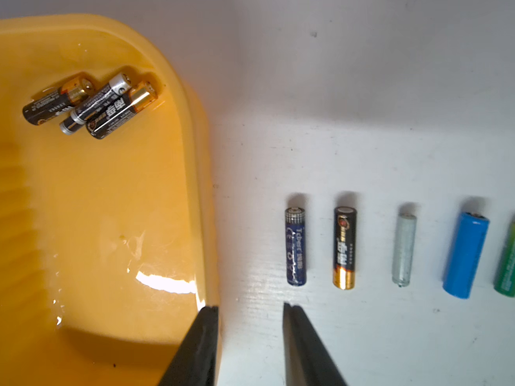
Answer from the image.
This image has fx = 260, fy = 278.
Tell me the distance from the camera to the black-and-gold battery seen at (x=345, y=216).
Maybe 164 millimeters.

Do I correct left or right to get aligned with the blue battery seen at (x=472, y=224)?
Should be right.

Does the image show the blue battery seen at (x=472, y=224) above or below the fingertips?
The blue battery seen at (x=472, y=224) appears above the fingertips in the image.

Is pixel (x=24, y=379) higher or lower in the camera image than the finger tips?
In the camera image, pixel (x=24, y=379) appears lower than the finger tips.

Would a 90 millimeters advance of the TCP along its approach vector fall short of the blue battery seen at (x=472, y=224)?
no

